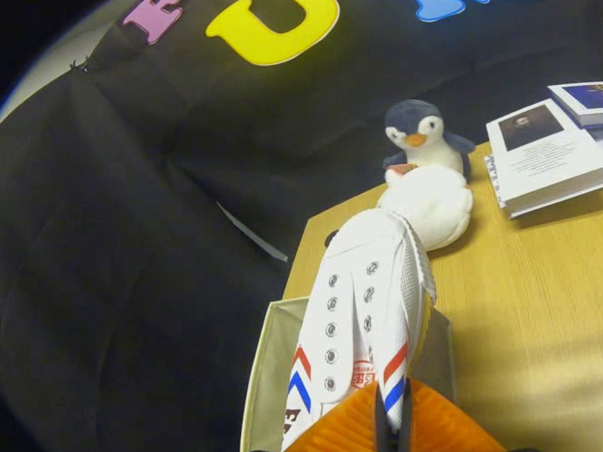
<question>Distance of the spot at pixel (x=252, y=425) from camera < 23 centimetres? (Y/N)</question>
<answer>N</answer>
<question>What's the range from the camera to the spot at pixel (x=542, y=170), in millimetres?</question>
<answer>It's about 300 millimetres away.</answer>
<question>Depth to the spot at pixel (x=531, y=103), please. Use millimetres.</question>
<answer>500 millimetres or so.</answer>
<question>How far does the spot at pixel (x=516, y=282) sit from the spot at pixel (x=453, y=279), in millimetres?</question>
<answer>It comes to 103 millimetres.</answer>
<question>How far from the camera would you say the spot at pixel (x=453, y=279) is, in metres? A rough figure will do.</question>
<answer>It's 0.39 metres away.</answer>
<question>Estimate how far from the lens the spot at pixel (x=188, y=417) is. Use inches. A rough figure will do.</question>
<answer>28 inches or so.</answer>
